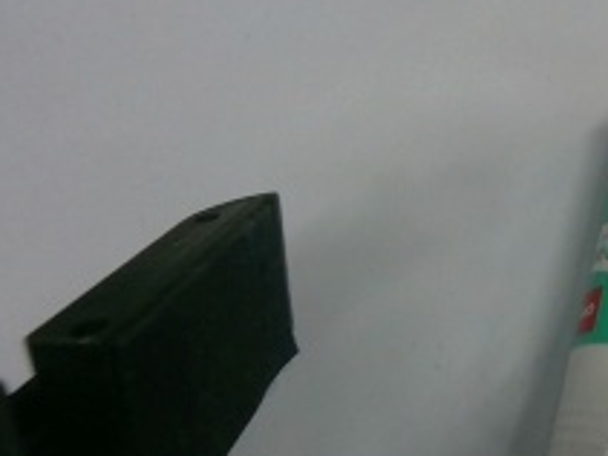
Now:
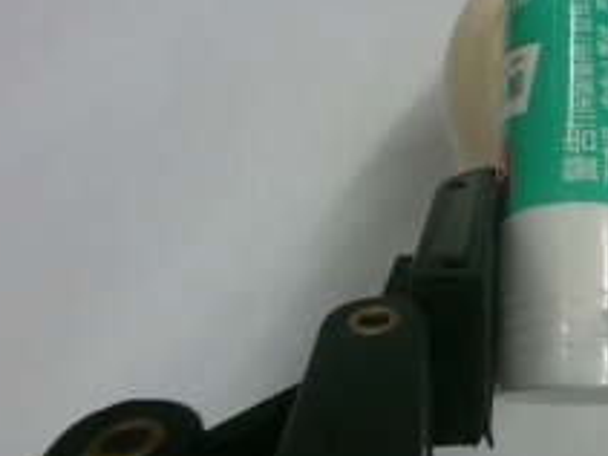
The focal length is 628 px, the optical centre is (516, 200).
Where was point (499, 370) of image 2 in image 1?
on the gripper
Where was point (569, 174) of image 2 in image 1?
moved
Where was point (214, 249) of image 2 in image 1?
[413, 140]
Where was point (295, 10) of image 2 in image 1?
out of view
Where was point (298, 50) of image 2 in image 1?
out of view
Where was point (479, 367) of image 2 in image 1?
on the gripper
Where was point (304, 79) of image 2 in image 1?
out of view
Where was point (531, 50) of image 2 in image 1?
moved
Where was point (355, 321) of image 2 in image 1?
on the gripper
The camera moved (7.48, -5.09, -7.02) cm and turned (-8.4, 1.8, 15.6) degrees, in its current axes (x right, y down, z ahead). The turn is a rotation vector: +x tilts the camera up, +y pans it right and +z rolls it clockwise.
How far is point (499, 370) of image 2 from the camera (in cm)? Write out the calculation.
Same point in image 1: it moves with the camera, so can't triangulate
Depth by eye ≈ 8.9 cm
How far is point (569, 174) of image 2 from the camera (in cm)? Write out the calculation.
Same point in image 1: it moved, so can't triangulate
Depth by eye ≈ 9.4 cm
